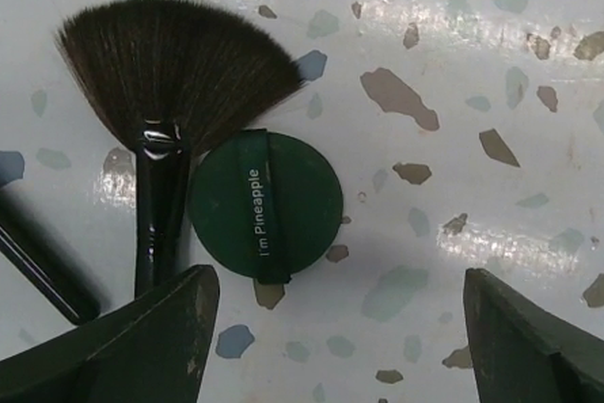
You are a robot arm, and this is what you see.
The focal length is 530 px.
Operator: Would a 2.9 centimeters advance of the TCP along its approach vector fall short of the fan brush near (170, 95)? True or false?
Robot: True.
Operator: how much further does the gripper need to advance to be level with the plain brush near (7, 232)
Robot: 2.7 centimeters.
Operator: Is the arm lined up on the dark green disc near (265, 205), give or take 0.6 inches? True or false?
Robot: False.
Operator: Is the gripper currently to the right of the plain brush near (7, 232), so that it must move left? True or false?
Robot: True.
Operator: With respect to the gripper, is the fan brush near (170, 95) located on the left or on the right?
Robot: Left.
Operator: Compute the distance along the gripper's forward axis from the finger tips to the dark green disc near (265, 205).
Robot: 3.4 centimeters.
